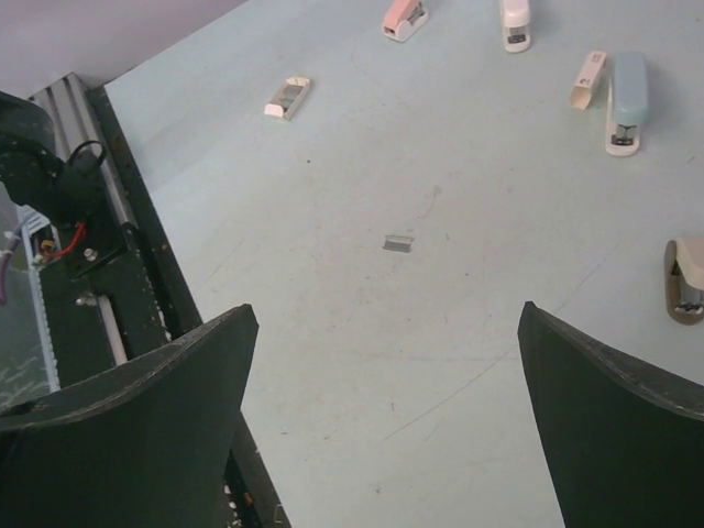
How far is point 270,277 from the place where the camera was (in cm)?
48.2

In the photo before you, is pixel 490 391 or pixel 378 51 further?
pixel 378 51

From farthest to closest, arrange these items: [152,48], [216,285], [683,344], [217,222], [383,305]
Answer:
[152,48] > [217,222] > [216,285] > [383,305] > [683,344]

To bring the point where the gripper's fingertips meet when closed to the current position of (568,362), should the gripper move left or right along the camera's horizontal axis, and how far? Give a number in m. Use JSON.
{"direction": "right", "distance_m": 0.039}

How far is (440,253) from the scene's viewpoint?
0.440m

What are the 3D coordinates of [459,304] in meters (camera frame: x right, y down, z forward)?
(0.095, 0.035, 0.411)

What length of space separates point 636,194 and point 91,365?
546 mm

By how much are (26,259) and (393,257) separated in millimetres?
453

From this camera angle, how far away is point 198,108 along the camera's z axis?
2.130 feet

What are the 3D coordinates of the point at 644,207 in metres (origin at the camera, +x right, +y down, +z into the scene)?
(0.260, -0.051, 0.401)

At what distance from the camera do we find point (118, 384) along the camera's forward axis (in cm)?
8.9

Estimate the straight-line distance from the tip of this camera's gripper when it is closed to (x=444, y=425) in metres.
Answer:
0.251

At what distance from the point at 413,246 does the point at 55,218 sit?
0.410 meters

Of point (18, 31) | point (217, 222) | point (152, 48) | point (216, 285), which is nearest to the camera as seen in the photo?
point (216, 285)

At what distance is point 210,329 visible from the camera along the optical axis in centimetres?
12.2

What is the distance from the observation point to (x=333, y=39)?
64.0cm

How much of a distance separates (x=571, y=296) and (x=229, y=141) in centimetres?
43.6

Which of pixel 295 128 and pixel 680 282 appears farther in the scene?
pixel 295 128

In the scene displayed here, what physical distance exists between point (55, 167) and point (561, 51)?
0.565 meters

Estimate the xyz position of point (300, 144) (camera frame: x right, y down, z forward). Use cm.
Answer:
(-5.8, -13.9, 56.1)

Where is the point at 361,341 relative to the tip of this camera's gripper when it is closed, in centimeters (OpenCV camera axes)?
(-0.2, 5.2, 27.2)

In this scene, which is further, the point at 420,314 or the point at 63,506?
the point at 420,314

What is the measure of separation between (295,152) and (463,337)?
29.6cm

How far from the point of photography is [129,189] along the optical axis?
61.7 centimetres

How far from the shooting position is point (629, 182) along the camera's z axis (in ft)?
1.366

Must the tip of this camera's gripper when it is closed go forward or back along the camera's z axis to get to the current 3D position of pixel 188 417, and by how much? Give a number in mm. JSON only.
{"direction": "back", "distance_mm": 46}

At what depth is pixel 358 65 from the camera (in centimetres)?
60.1
